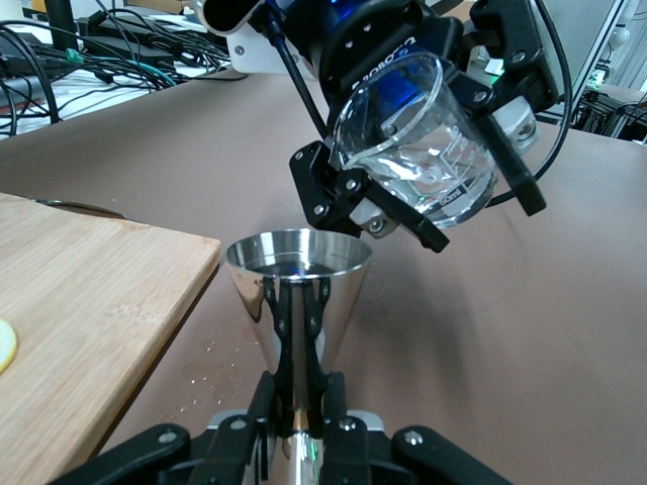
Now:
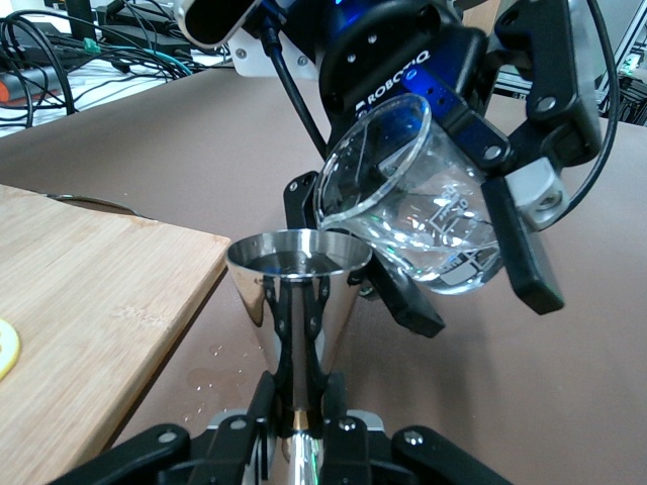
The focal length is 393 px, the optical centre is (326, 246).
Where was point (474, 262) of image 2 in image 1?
moved
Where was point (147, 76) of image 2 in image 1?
[130, 86]
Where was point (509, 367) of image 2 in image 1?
[487, 357]
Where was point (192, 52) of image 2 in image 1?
[175, 63]
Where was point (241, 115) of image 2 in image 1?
[225, 125]
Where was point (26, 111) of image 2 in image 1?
[10, 120]
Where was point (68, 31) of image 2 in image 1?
[49, 42]
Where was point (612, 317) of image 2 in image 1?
[581, 311]
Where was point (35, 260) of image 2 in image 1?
[28, 262]
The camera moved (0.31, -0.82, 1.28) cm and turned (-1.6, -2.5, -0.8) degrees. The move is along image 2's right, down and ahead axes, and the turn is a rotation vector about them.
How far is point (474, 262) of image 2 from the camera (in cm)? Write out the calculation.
Same point in image 1: it moved, so can't triangulate
Depth ~ 16.0 cm
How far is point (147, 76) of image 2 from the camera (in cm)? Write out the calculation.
Same point in image 1: (130, 86)
Lens distortion: small
Without the rotation = (130, 86) rotated by (1.6, 2.5, 0.8) degrees = (151, 74)
Disparity in x = 151 - 147 = 4 px, too small to triangulate
Depth ~ 70.5 cm
